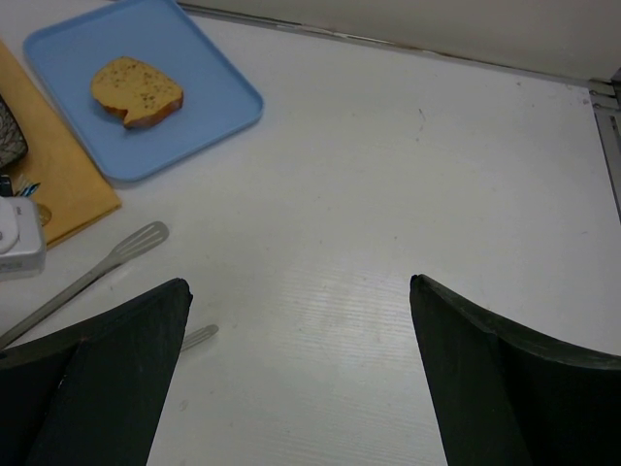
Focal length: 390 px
Can you tell me whether the point at (118, 298) or the point at (179, 47) is closer to the camera? Tell me briefly.
=> It's the point at (118, 298).
I need to know: is the point at (98, 59) nearer the camera than the point at (476, 420) is?
=> No
From where the camera stands, is the point at (266, 139) or the point at (457, 41) closer? Tell me briefly.
=> The point at (266, 139) is the nearer one.
What's the depth of the point at (137, 381) in this frame? Tell me briefly.
=> 106 mm, roughly.
In the actual world, the point at (179, 47) is how far from the point at (476, 420)? Tell me briefly.
=> Just about 602 mm.
Say how far the point at (98, 59) is from the point at (137, 381). Tell me briefly.
=> About 564 mm.
The point at (118, 298) and the point at (266, 139): distance? Tell me briefly.
=> Looks like 253 mm.
